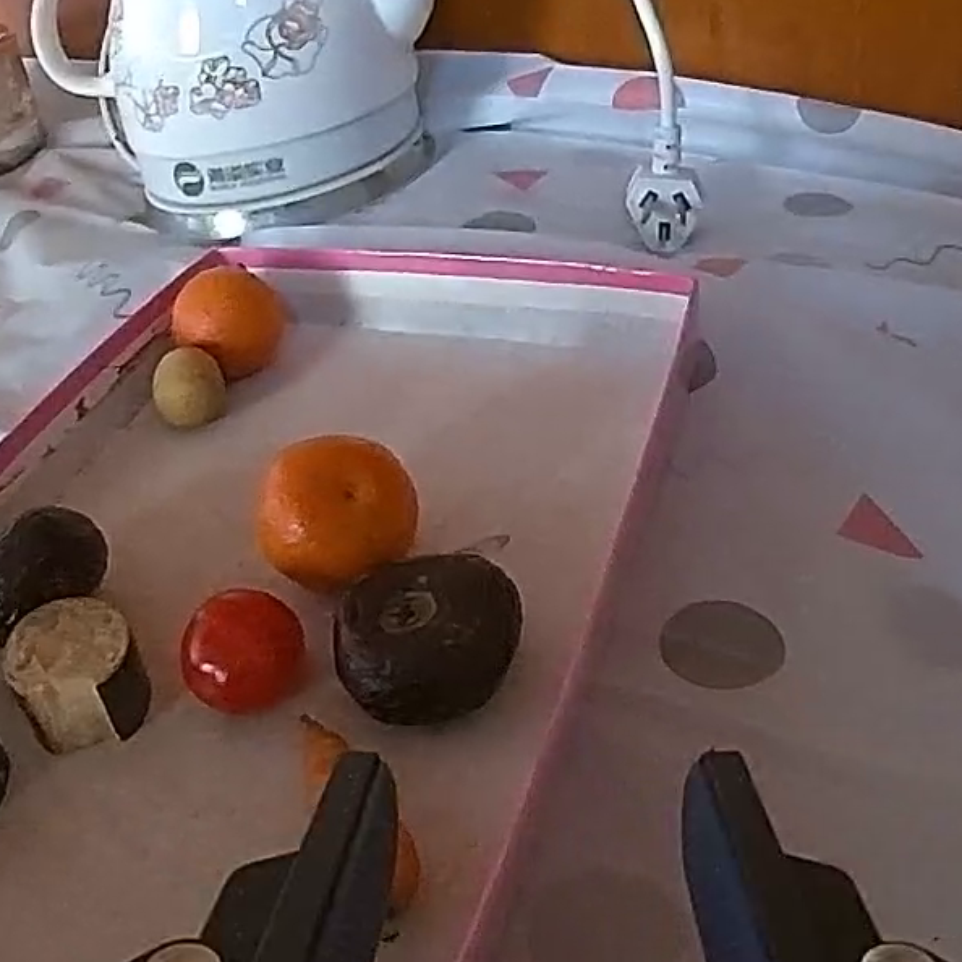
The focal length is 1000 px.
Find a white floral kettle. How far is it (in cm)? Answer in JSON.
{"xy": [256, 57], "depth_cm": 38.3}
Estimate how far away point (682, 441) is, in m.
0.294
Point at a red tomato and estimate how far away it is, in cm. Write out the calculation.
Location: (238, 642)
Endpoints: (242, 588), (242, 711)
Size in the image = 711 - 588 = 123 px
True size ≈ 2.8 cm
Distance from the camera = focal length * true size / size in the image = 1000 * 2.8 / 123 = 22.8 cm
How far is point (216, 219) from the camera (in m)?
0.433
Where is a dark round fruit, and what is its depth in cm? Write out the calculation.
Location: (428, 635)
Endpoints: (334, 638), (519, 638)
Size in the image = 519 - 334 = 185 px
True size ≈ 4.1 cm
Distance from the camera = focal length * true size / size in the image = 1000 * 4.1 / 185 = 22.2 cm
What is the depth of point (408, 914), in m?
0.185
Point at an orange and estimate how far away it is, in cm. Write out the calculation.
Location: (337, 502)
Endpoints: (256, 513), (417, 513)
Size in the image = 417 - 256 = 161 px
True size ≈ 3.9 cm
Distance from the camera = focal length * true size / size in the image = 1000 * 3.9 / 161 = 24.2 cm
